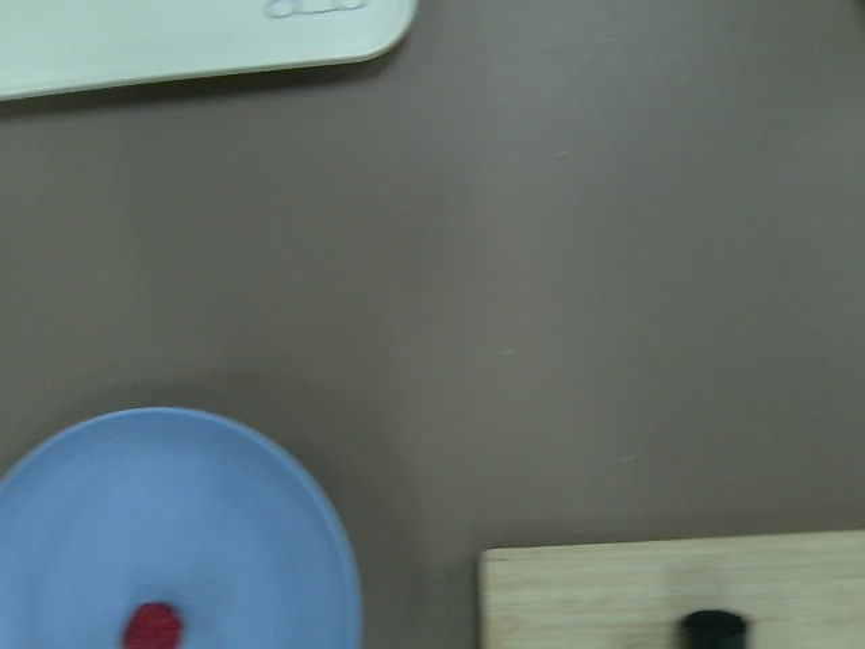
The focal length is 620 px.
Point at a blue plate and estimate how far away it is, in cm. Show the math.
Location: (172, 506)
Edges: (180, 410), (180, 617)
Span in pixels = 617 - 410 = 207 px
Real span ≈ 11.7 cm
Distance from the camera = focal length * real span / span in pixels = 620 * 11.7 / 207 = 35.0 cm
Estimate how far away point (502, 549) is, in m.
0.335
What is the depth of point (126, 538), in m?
0.355
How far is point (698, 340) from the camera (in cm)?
34.6
